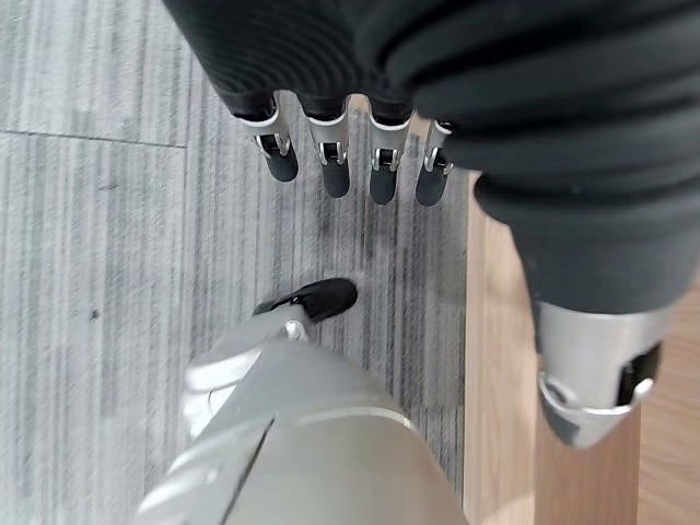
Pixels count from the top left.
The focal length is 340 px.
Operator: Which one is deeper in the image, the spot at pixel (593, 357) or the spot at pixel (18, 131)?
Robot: the spot at pixel (18, 131)
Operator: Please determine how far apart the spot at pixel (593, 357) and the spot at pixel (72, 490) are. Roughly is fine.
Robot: about 73 centimeters
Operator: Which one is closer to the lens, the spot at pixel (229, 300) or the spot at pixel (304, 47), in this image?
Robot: the spot at pixel (304, 47)
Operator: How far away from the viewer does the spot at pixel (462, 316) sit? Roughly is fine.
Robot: about 66 centimeters
